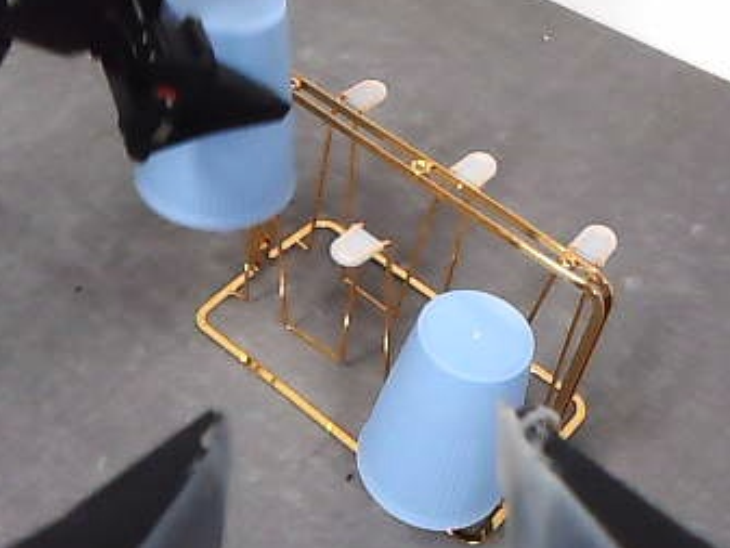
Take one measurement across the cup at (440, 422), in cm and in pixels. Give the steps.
Physical size ≈ 12.4 cm
Edge pixels: (416, 524), (472, 290)
Apparent size = √((472 − 416)² + (524 − 290)²) = 241 px
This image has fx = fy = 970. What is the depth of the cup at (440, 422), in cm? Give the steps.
Depth = focal length × physical size / apparent size = 970 × 12.4 / 241 = 49.9 cm
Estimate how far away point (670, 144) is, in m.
0.784
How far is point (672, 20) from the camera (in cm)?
85.4
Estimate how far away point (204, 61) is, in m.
0.419
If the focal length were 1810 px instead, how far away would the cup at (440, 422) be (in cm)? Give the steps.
Depth = focal length × physical size / apparent size = 1810 × 12.4 / 241 = 93.1 cm
